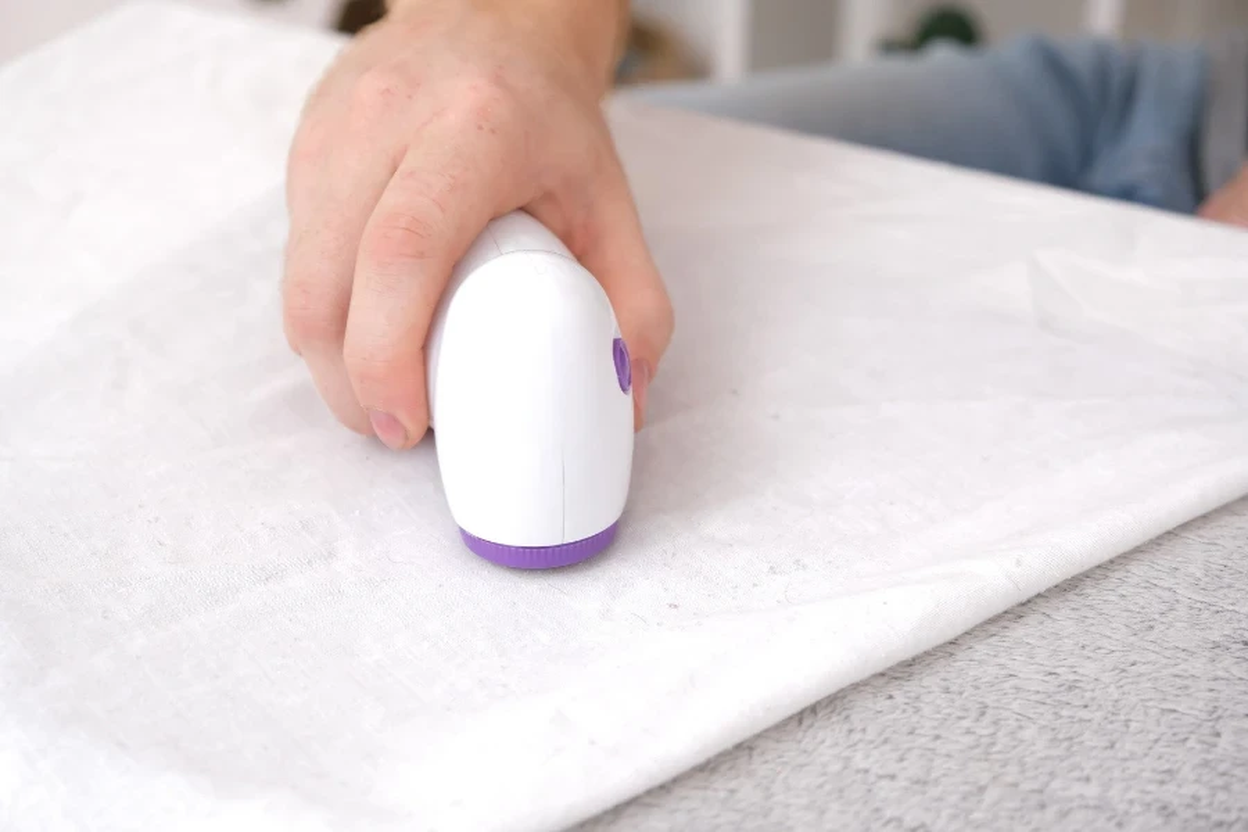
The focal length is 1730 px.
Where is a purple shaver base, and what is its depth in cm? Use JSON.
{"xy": [541, 552], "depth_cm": 52.0}
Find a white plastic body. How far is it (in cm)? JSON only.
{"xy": [529, 393], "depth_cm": 50.3}
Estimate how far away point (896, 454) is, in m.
0.58
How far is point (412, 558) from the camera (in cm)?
53.5
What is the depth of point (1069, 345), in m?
0.66
